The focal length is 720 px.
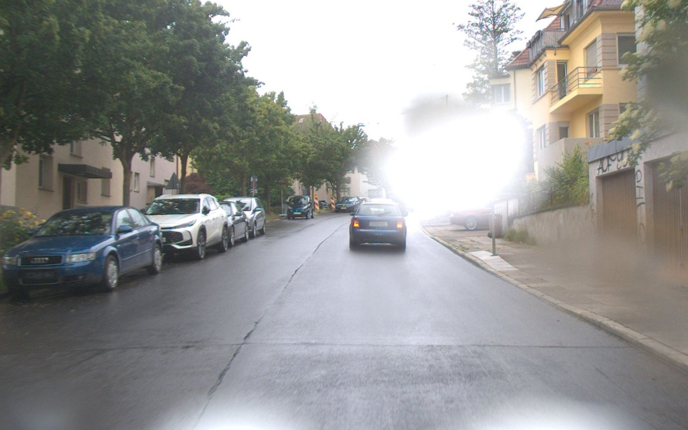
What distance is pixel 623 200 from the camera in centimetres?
1469

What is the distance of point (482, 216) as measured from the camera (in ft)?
107

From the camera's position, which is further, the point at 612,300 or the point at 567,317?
the point at 612,300

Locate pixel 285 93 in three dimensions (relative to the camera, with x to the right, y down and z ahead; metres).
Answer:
(-4.07, -8.11, 50.04)

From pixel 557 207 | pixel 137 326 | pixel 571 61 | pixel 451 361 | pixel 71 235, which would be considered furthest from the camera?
pixel 571 61

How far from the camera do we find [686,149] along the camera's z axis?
38.1ft

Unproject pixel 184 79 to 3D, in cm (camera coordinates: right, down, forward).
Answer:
(-482, -393, 2183)

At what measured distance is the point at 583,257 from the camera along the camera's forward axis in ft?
55.0

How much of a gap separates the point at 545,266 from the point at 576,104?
19.2m

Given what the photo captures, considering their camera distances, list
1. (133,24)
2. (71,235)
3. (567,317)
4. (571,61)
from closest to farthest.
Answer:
(567,317) < (71,235) < (133,24) < (571,61)

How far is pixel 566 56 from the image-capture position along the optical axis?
117ft

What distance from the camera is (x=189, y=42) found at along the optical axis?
74.7ft

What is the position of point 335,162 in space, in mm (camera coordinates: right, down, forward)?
(-805, -4494, 64312)

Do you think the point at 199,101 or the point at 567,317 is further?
the point at 199,101

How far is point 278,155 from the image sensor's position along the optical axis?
157ft

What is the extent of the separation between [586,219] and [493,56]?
211ft

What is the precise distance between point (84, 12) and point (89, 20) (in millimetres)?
497

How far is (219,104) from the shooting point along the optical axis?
77.2ft

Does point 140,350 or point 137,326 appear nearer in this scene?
point 140,350

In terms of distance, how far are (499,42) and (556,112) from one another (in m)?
44.7

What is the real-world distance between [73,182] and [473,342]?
75.0 feet

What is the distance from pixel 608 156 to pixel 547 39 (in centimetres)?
2215

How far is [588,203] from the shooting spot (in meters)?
16.7
